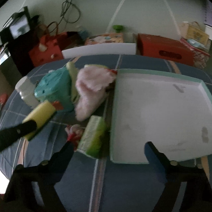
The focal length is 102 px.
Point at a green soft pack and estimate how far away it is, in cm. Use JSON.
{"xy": [93, 137], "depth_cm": 14.4}
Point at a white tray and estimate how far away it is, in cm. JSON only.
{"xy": [164, 113], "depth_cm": 19.9}
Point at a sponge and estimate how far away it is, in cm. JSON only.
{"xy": [40, 116], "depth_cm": 13.1}
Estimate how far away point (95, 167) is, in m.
0.16
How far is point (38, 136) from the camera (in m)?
0.20
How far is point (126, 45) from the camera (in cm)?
39.3
